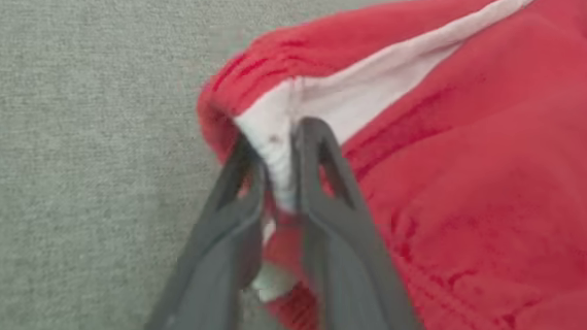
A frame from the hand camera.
Measure the straight-line distance from the spot at <170, 118> to the spot at <132, 52>. Answer in cm. Roughly is fine. They're about 3 cm apart.
please estimate depth for the spot at <219, 292>
Answer in cm. Roughly is fine. The spot at <219, 292> sits about 7 cm away.
please estimate depth for the spot at <166, 174>
Answer in cm. Roughly is fine. Roughly 14 cm.
Estimate the distance between the camera and the spot at <90, 168>. Answer in cm. Roughly is fine. It's roughly 14 cm from the lens.
distance camera the spot at <132, 52>
Answer in cm. Roughly is fine. It's 17 cm away.
